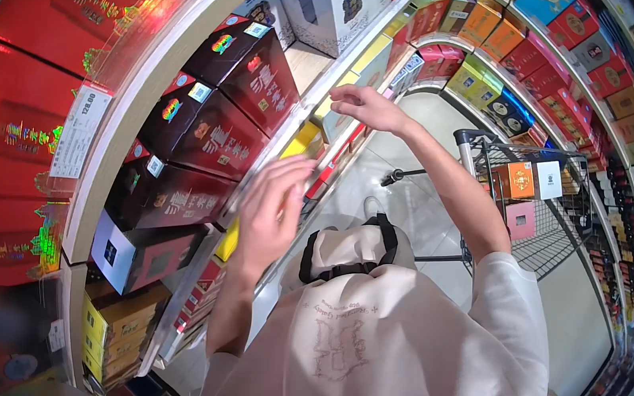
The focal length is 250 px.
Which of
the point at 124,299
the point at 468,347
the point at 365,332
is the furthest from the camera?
the point at 124,299

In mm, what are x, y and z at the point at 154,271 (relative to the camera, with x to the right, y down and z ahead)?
(-329, 149, 401)

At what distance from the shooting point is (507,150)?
3.760ft

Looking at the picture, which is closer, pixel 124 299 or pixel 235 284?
pixel 235 284

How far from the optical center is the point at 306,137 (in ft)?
2.107

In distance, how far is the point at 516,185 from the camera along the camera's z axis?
0.634 meters

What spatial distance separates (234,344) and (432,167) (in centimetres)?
43.9

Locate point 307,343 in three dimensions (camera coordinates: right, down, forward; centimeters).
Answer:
(-1.0, 17.7, 26.1)

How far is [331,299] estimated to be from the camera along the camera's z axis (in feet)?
1.135

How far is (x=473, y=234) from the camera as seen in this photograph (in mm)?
309

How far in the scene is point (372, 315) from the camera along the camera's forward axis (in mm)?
312

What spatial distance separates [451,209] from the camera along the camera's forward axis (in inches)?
13.60

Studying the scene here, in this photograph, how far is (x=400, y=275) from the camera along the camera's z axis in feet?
1.174

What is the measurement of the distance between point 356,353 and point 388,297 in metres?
0.114

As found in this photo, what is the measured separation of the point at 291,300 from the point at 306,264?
139mm

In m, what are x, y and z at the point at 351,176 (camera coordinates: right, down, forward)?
(0.201, -0.122, 1.411)

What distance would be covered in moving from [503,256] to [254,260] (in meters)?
0.347

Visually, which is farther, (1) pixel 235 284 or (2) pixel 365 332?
(1) pixel 235 284

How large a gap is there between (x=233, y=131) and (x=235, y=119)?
3.0 centimetres

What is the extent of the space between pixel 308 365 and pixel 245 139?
0.462m

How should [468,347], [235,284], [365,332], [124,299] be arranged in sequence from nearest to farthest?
1. [468,347]
2. [365,332]
3. [235,284]
4. [124,299]

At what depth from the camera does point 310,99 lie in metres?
0.569

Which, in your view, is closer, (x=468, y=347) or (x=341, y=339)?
(x=468, y=347)
